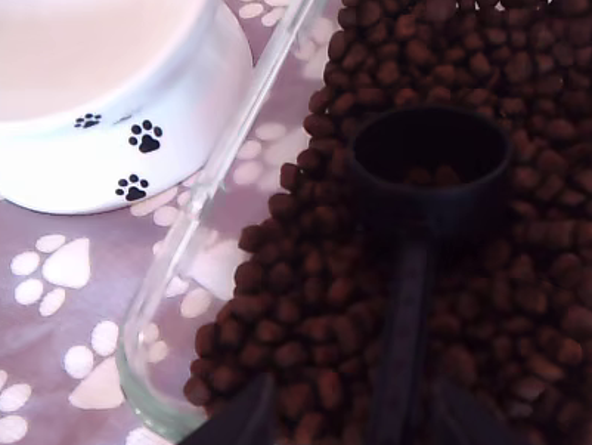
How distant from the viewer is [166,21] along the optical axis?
0.745ft

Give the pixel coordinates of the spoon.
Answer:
[428, 181]

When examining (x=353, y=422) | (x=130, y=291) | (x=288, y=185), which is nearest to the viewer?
(x=353, y=422)

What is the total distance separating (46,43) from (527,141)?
6.92 inches

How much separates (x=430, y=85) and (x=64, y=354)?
151 millimetres

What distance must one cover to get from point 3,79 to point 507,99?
172 mm

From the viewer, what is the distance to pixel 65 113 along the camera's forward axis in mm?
216

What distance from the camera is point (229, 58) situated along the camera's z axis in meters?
0.27

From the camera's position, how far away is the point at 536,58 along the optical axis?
8.23 inches

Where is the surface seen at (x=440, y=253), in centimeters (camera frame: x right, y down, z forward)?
(3.9, 0.8, 17.7)

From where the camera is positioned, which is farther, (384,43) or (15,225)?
(15,225)

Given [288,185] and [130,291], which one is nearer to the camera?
[288,185]

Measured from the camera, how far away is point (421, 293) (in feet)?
0.51

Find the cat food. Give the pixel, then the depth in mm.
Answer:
(554, 269), 171 mm

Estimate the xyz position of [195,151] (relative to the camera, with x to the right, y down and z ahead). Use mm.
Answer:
(-38, -27, 261)

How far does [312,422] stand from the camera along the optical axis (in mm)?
151

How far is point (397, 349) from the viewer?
0.470ft

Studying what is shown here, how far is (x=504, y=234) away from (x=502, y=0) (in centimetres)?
8.3

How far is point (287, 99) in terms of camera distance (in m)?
0.27
